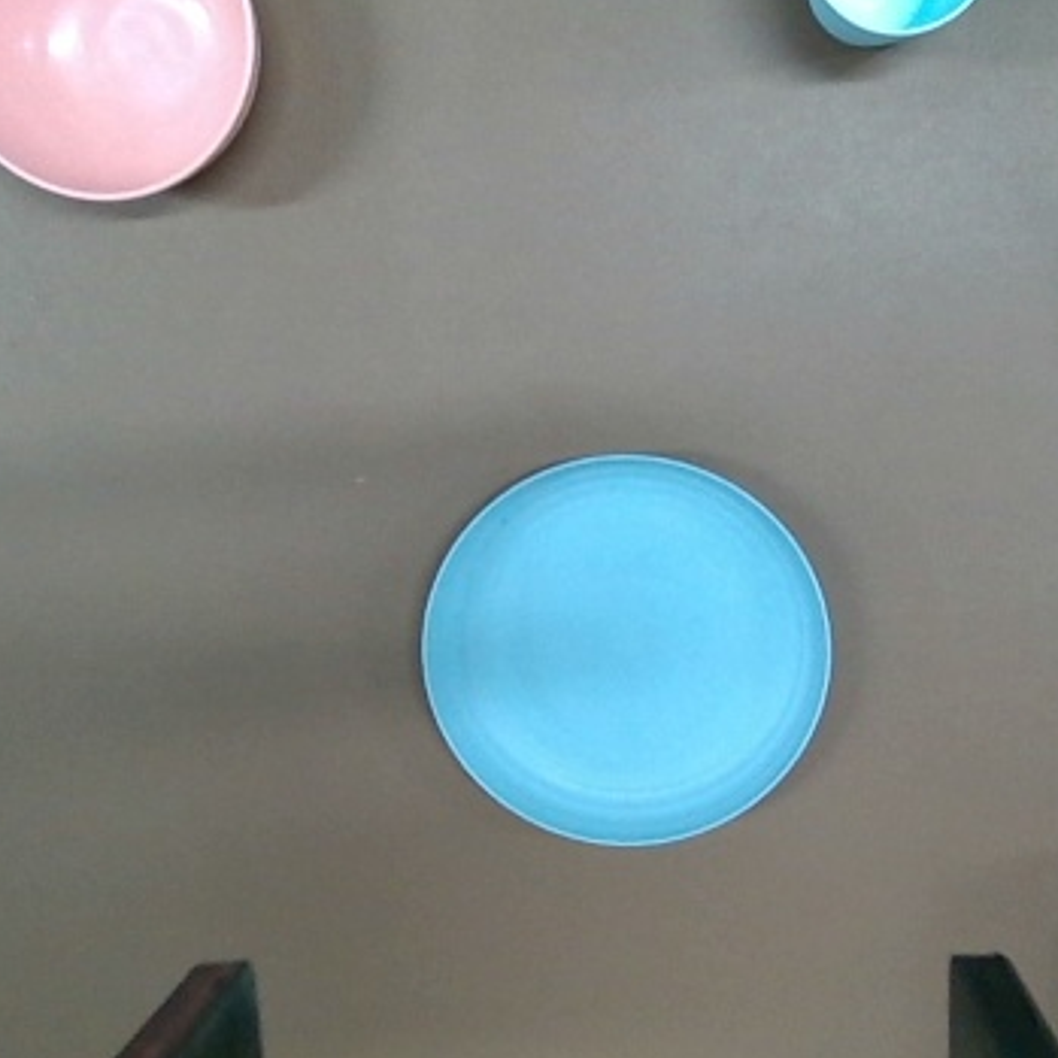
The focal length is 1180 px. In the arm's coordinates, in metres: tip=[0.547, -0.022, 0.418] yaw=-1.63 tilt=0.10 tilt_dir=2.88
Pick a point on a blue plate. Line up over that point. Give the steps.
Blue plate: pixel (629, 647)
Where the gripper would land: (673, 485)
Error right in the image ≈ -0.023 m
Error up in the image ≈ -0.083 m
Image right, in the arm's axes = (cos(yaw), sin(yaw)) = (cos(-1.63), sin(-1.63)) = (-0.059, -0.998)
Image up, in the arm's axes = (-sin(yaw), cos(yaw)) = (0.998, -0.059)
Move = error right × image right + error up × image up = -0.023 × (-0.059, -0.998) + (-0.083) × (0.998, -0.059) = (-0.081, 0.028) m
Target = tip + move = (0.547, -0.022) + (-0.081, 0.028) = (0.466, 0.006) m
Distance to move = √((-0.081)² + 0.028²) = 0.086 m
Lined up to begin with (within 0.02 m)? 0.086 ≥ 0.02, so no
